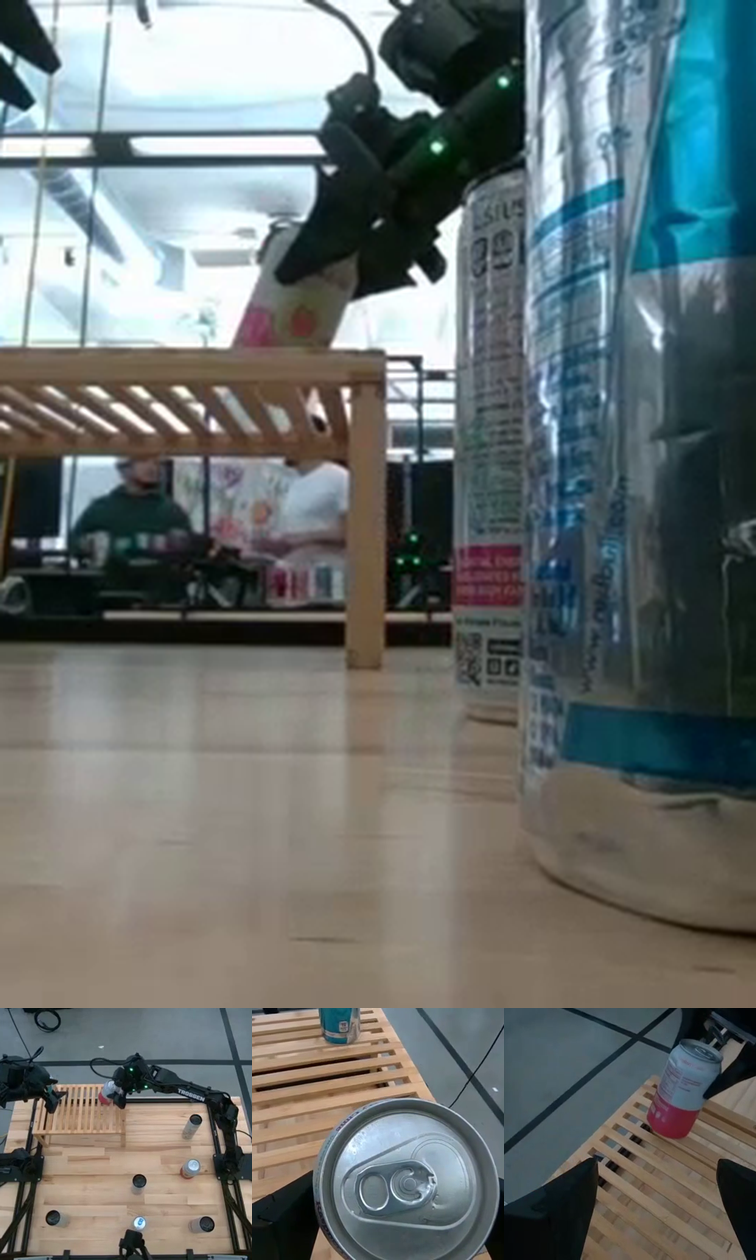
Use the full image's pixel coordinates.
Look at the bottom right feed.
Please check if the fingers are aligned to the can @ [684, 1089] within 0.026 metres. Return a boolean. false
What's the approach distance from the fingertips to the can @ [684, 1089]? 0.18 metres
